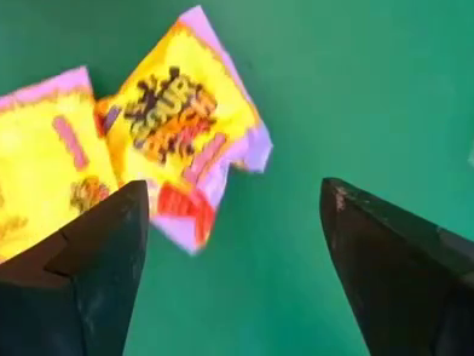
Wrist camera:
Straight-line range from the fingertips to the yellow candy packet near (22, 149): eleven centimetres.
